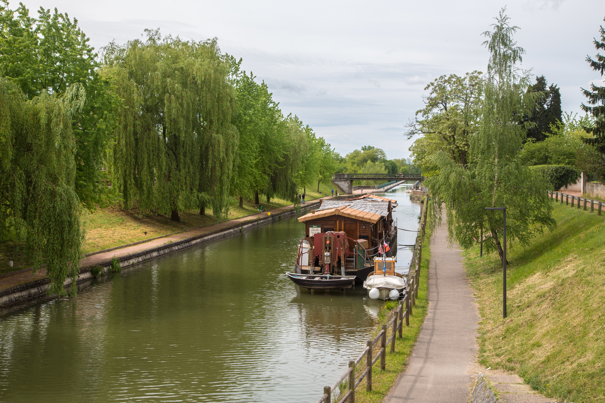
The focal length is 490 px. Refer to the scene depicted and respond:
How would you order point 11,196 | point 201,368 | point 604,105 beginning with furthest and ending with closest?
1. point 604,105
2. point 11,196
3. point 201,368

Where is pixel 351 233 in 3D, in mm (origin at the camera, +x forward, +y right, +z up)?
(26453, 2667, -1714)

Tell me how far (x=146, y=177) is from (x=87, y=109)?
414 inches

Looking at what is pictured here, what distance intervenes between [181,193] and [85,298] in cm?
1510

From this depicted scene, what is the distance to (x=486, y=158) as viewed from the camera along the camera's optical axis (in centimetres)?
2283

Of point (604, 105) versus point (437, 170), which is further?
point (437, 170)

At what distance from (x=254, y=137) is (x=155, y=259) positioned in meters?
23.5

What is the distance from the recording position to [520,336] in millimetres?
13109

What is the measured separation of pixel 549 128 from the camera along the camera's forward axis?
55.5m

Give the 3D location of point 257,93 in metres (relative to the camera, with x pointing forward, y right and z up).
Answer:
(52.72, -4.84, 11.65)

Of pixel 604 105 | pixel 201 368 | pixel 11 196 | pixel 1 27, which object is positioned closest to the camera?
pixel 201 368

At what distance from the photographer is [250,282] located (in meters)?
24.9

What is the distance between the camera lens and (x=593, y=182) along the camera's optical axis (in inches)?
1229

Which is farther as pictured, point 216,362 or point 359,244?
point 359,244

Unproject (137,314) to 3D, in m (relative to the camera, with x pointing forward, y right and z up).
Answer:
(19.03, -6.42, -4.42)

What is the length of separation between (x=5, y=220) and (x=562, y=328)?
1871 centimetres

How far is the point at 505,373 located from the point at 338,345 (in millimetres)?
5878

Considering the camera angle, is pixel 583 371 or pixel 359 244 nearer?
pixel 583 371

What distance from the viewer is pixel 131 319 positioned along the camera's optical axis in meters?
18.3

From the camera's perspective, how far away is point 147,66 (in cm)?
3484

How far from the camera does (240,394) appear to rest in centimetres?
1231

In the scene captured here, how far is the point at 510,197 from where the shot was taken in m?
21.6

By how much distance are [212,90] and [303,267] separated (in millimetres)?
18316
